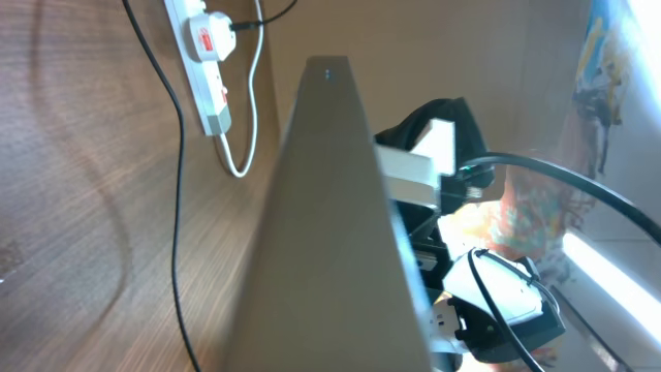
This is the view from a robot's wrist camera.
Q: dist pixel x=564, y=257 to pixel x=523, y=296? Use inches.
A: about 120.4 in
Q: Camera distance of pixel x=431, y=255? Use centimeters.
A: about 19.5 cm
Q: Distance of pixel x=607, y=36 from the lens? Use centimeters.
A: about 215.5 cm
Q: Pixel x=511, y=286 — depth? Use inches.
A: about 13.7 in
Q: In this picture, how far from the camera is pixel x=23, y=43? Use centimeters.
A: about 20.1 cm
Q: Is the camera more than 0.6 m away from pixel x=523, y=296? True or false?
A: false
